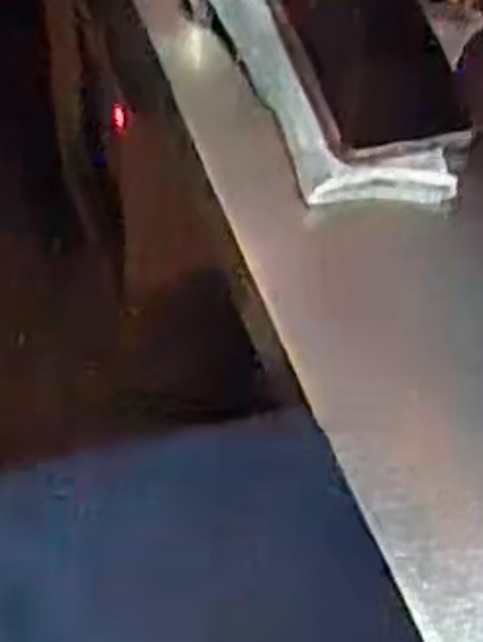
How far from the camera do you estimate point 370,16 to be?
637 millimetres

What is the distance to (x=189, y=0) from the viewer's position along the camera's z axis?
0.633m

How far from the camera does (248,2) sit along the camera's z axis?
2.057ft

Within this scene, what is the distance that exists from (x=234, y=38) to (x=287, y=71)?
0.035m

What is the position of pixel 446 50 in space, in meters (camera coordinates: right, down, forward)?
(0.113, -0.148, 0.623)

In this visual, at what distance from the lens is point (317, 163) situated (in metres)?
0.565

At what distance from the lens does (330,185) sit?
0.563 meters

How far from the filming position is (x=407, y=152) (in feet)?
1.899

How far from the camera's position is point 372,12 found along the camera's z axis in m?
0.638

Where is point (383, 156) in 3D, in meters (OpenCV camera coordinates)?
(0.073, -0.084, 0.579)

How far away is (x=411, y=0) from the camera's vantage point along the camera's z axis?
638 millimetres

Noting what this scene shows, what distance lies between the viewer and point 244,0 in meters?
0.629

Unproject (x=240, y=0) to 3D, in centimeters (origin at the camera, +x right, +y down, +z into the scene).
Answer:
(-0.1, -17.6, 62.7)
